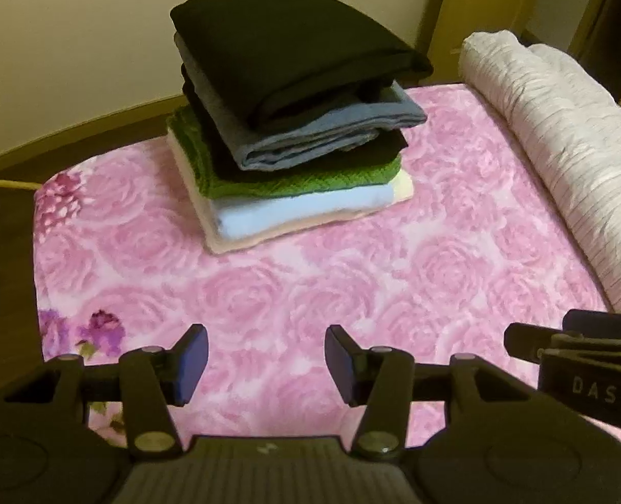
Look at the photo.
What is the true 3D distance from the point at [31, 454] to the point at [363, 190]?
around 20.2in
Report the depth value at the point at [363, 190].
around 20.8in
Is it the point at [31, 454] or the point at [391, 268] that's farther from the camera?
the point at [391, 268]
